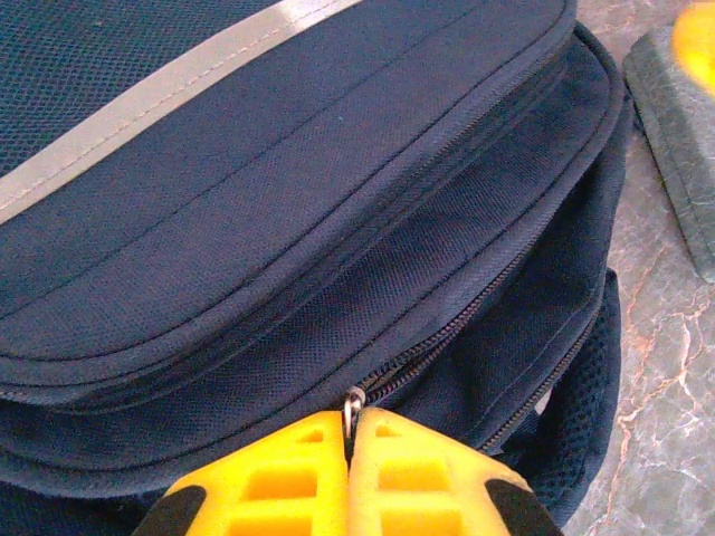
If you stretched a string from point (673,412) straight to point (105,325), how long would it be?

276 millimetres.

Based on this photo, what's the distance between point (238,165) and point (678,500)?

267 millimetres.

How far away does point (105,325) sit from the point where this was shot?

80 millimetres.

